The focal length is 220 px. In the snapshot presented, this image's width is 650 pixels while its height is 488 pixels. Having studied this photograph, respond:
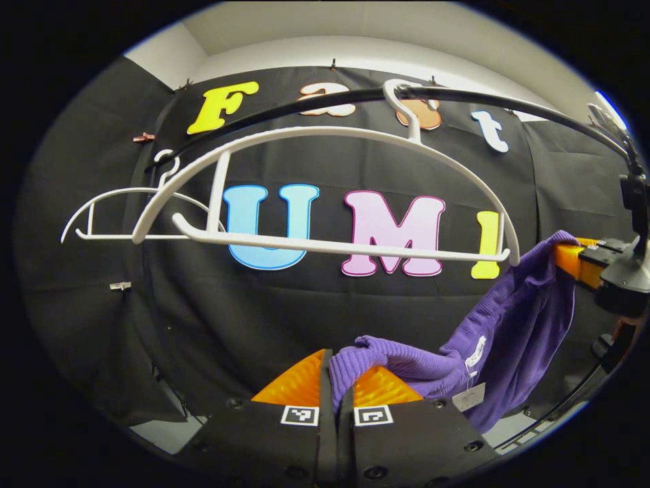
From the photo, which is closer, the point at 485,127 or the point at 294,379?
the point at 294,379

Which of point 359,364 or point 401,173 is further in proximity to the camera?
point 401,173

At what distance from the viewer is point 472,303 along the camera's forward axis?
0.56m

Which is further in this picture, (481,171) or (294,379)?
(481,171)

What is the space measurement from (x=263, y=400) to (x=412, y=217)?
2.096 ft

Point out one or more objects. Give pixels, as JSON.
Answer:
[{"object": "white tag", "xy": [468, 397]}, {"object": "clamp", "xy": [120, 287]}, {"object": "purple knitted garment", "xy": [514, 325]}, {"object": "white hanger", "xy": [337, 196]}, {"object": "black rail", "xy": [512, 104]}]

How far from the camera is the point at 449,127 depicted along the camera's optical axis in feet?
2.01

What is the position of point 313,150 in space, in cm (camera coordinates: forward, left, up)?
(64.5, 4.2, 34.4)

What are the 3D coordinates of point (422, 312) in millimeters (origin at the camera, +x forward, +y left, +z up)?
(576, -291, -234)

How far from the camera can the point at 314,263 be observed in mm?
608

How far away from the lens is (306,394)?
0.07m

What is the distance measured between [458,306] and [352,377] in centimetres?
64.1

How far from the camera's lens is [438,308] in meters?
0.57

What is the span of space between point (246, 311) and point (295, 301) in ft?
0.55

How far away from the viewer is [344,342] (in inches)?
23.31

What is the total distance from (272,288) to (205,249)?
10.53 inches

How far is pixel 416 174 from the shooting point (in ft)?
2.04

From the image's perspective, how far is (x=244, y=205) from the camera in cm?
64.2
